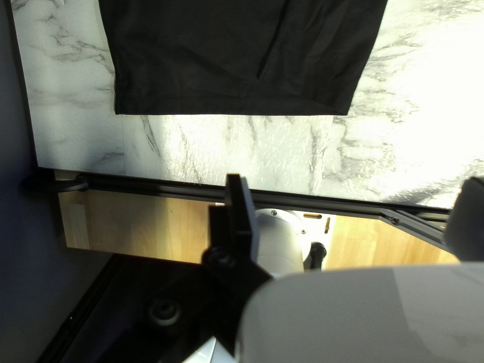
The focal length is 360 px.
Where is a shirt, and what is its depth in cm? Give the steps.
Position in the image: (235, 60)
Opposite edges: (112, 57), (368, 57)
Size in pixels = 368 − 112 = 256 px
Real size ≈ 34.1 cm
Depth = focal length × real size / size in pixels = 360 × 34.1 / 256 = 48.0 cm
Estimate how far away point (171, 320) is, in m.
0.089
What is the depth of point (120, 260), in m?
1.016
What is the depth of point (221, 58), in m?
0.493
